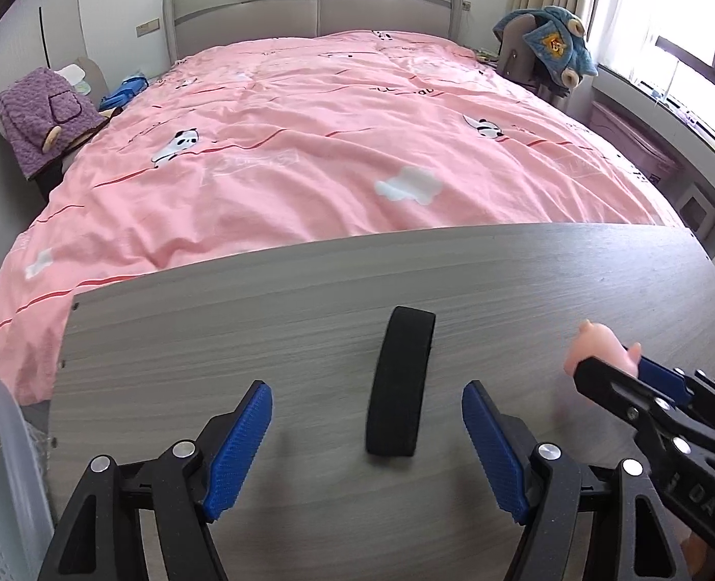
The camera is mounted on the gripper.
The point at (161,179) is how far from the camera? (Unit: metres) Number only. 0.388
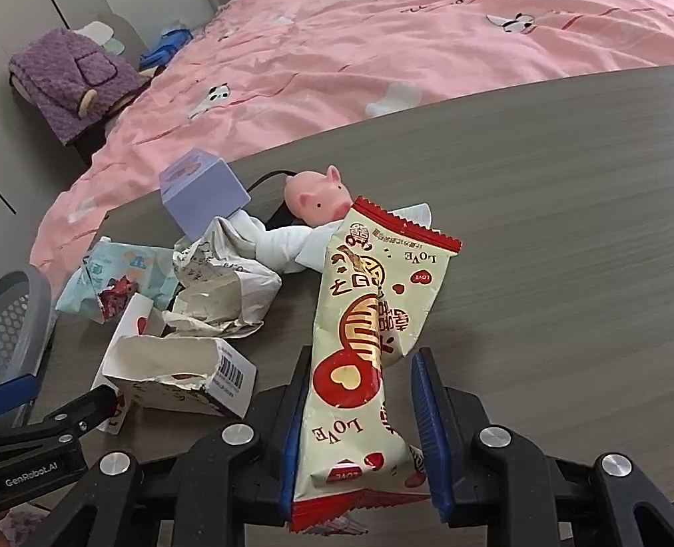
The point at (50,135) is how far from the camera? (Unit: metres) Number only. 1.436
